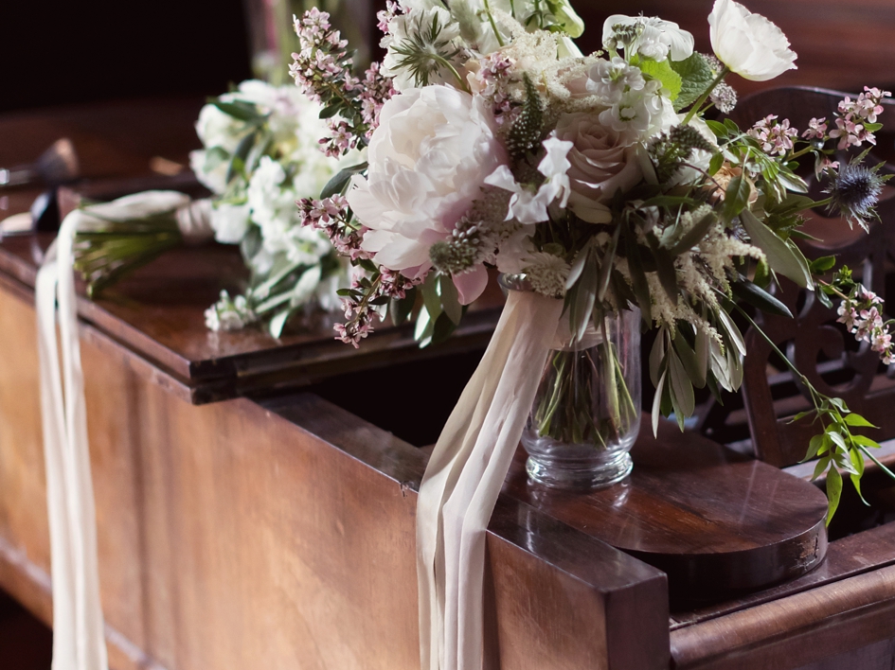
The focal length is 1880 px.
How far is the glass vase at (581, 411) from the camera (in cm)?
156.4
